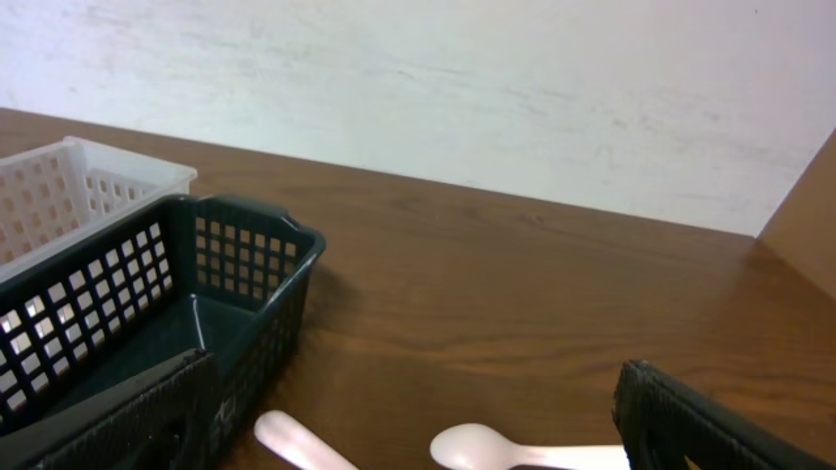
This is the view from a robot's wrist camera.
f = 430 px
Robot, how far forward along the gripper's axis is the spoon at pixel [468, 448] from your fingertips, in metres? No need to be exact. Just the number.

0.11

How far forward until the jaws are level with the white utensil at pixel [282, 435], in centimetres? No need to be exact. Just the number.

11

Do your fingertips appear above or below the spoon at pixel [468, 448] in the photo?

above

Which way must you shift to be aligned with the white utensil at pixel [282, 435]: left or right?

left

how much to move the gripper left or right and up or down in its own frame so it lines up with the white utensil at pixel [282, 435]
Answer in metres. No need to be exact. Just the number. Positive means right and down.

[-0.08, +0.15]

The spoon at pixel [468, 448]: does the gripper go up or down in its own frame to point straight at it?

down

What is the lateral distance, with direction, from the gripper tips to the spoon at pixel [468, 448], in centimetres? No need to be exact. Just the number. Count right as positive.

+3

